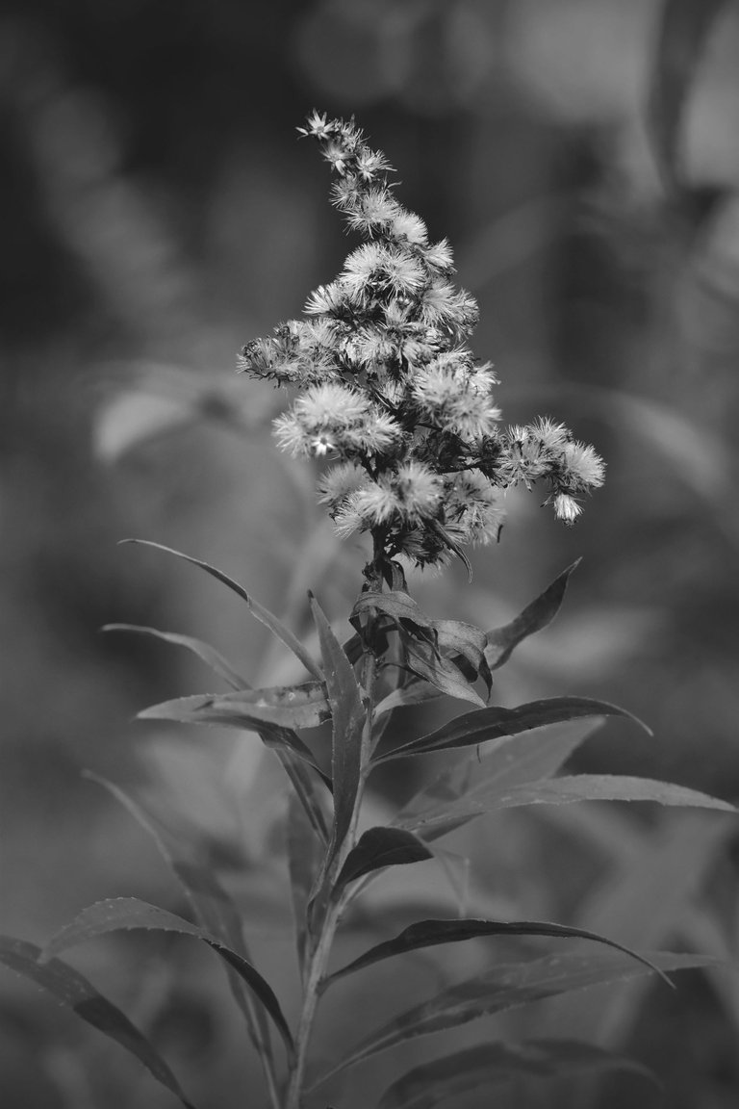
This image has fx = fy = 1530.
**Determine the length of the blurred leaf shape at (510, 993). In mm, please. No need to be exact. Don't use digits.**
eighty-six millimetres

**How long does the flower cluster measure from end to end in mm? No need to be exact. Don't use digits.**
eighty-four millimetres

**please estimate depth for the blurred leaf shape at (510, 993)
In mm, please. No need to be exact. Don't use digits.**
three hundred ten millimetres

